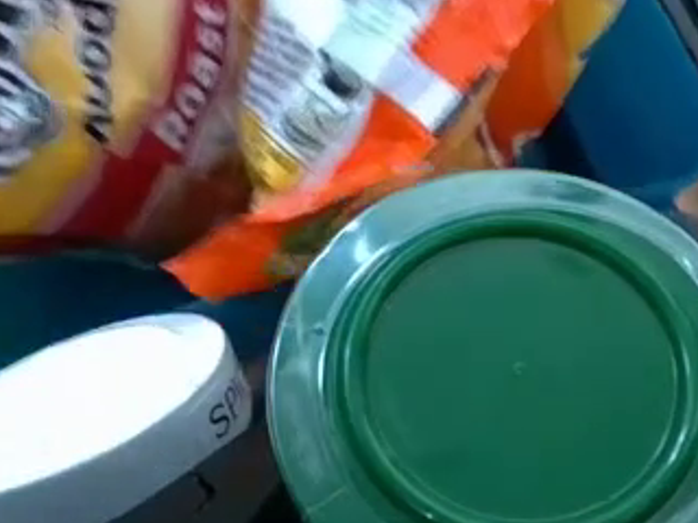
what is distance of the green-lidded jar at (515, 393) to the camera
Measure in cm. 6.0 centimeters
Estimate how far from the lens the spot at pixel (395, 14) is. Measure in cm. 11.5 centimeters
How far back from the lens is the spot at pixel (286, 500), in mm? 73 millimeters
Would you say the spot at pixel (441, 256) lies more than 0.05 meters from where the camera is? yes
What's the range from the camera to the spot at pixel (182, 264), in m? 0.120 meters
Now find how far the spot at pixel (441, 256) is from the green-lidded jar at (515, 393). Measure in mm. 15 millimeters
